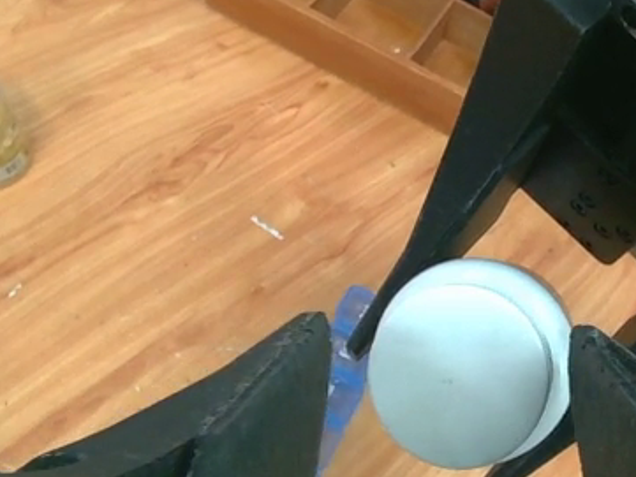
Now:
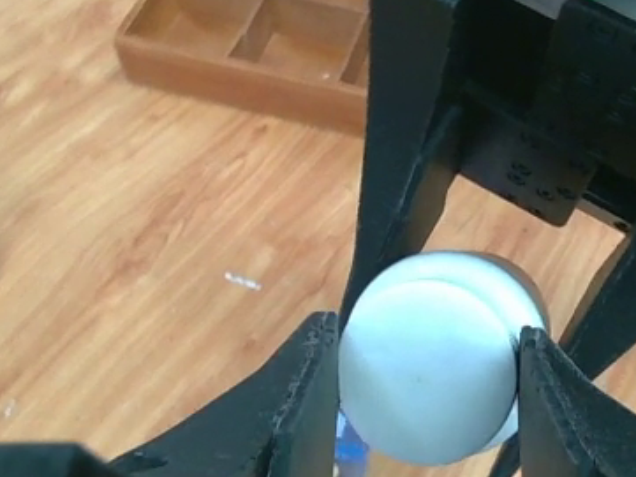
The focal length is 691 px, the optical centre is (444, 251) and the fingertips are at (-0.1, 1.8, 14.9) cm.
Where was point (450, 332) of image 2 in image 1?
[489, 340]
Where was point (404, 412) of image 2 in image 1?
[431, 408]
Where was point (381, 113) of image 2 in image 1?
[475, 114]
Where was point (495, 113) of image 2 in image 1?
[579, 141]
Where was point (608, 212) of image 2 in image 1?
out of view
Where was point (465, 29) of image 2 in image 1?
[582, 55]
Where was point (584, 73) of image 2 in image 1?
out of view
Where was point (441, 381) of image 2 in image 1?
[472, 385]
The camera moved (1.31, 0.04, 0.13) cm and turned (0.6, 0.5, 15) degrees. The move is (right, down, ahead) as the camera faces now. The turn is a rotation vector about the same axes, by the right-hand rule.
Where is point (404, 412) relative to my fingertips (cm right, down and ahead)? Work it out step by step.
Same point in image 1: (431, 408)
Lens distortion: small
Corrected for the turn = (431, 408) rotated by (-0.6, -0.5, -15) degrees = (467, 414)
Disparity in x = 467 − 404 = 63 px
Pixels from centre = 467 − 444 = 23 px
Depth = (focal length × move right − pixels from centre × move ahead) / disparity = (691 × 1.31 − 23 × 0.13) / 63 = (905.21 − 2.99) / 63 = 902.22 / 63 = 14.3 cm
Right of the camera = (x − centre x) × depth / focal length = (404 − 444) × 14.3 / 691 = -0.8 cm
Down from the camera = (y − centre y) × depth / focal length = (412 − 251) × 14.3 / 691 = 3.3 cm
Offset = (right, down, depth) − fingertips = (-0.8, 3.3, 14.3) − (-0.1, 1.8, 14.9) = (-0.7, 1.5, -0.6) cm
Would the fingertips close on that exact spot? yes
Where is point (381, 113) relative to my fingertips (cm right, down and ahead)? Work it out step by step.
Same point in image 1: (475, 114)
Lens distortion: small
Corrected for the turn = (475, 114) rotated by (-0.6, -0.5, -15) degrees = (433, 119)
Disparity in x = 433 − 381 = 52 px
Pixels from centre = 433 − 444 = -11 px
Depth = (focal length × move right − pixels from centre × move ahead) / disparity = (691 × 1.31 − (-11) × 0.13) / 52 = (905.21 − (-1.43)) / 52 = 906.64 / 52 = 17.4 cm
Right of the camera = (x − centre x) × depth / focal length = (381 − 444) × 17.4 / 691 = -1.6 cm
Down from the camera = (y − centre y) × depth / focal length = (113 − 251) × 17.4 / 691 = -3.5 cm
Offset = (right, down, depth) − fingertips = (-1.6, -3.5, 17.4) − (-0.1, 1.8, 14.9) = (-1.5, -5.3, 2.5) cm
Would the fingertips close on that exact spot? no
